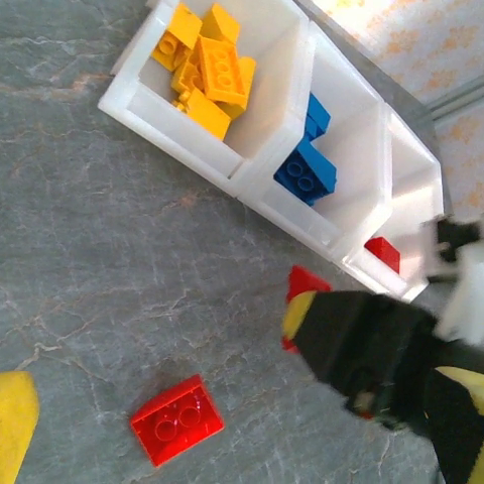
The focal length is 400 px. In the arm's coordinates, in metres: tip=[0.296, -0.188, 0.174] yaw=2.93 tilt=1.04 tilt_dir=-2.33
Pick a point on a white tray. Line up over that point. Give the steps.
White tray: pixel (169, 123)
Going straight down, the gripper lands at: (28, 393)
Error right in the picture ≈ 0.051 m
Error up in the picture ≈ 0.173 m
Picture right, in the arm's axes = (cos(yaw), sin(yaw)) = (cos(2.93), sin(2.93)) = (-0.978, 0.210)
Picture up, in the arm's axes = (-sin(yaw), cos(yaw)) = (-0.210, -0.978)
Move = error right · picture right + error up · picture up = 0.051 · (-0.978, 0.210) + 0.173 · (-0.210, -0.978) = (-0.086, -0.158) m
New position = tip + move = (0.296, -0.188) + (-0.086, -0.158) = (0.210, -0.346) m
Distance to move = √((-0.086)² + (-0.158)²) = 0.180 m
Lined up before the move (within 0.02 m)? 0.180 ≥ 0.02, so no
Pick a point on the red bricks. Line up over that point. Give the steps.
Red bricks: pixel (384, 253)
Going straight down, the gripper lands at: (28, 393)
Error right in the picture ≈ 0.322 m
Error up in the picture ≈ 0.140 m
Picture right, in the arm's axes = (cos(yaw), sin(yaw)) = (cos(2.93), sin(2.93)) = (-0.978, 0.210)
Picture up, in the arm's axes = (-sin(yaw), cos(yaw)) = (-0.210, -0.978)
Move = error right · picture right + error up · picture up = 0.322 · (-0.978, 0.210) + 0.140 · (-0.210, -0.978) = (-0.344, -0.069) m
New position = tip + move = (0.296, -0.188) + (-0.344, -0.069) = (-0.048, -0.257) m
Distance to move = √((-0.344)² + (-0.069)²) = 0.351 m
Lined up before the move (within 0.02 m)? 0.351 ≥ 0.02, so no
